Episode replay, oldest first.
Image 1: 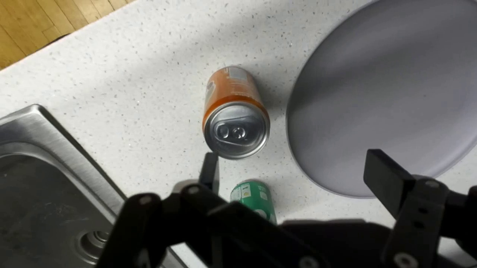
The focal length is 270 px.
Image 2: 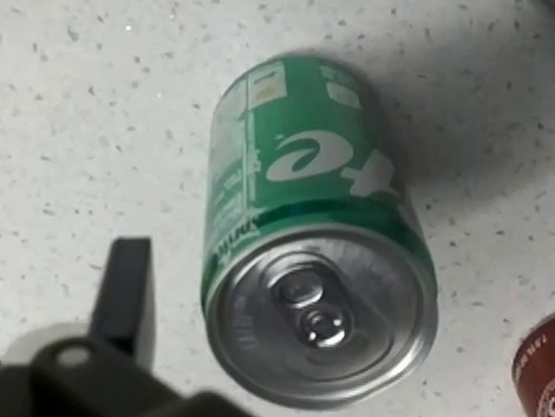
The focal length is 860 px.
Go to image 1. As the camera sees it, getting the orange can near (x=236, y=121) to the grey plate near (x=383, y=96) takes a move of 17.5 centimeters to the right, 3.4 centimeters up and 11.0 centimeters forward.
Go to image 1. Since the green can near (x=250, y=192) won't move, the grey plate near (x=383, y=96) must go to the left in the image to meet it.
